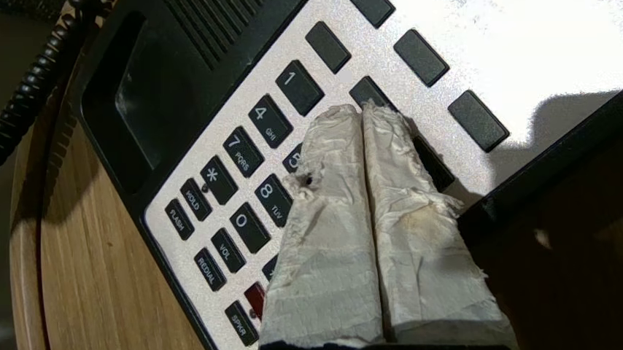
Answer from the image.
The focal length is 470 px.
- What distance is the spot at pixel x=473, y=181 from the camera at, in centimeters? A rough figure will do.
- About 12 cm from the camera.
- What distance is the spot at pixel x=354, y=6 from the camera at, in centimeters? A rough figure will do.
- About 13 cm from the camera.
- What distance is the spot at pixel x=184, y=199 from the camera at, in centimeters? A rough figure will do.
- About 17 cm from the camera.
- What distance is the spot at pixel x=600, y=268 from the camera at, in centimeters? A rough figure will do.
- About 15 cm from the camera.
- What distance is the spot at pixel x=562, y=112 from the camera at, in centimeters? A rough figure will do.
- About 11 cm from the camera.
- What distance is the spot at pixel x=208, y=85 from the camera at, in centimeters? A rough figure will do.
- About 16 cm from the camera.
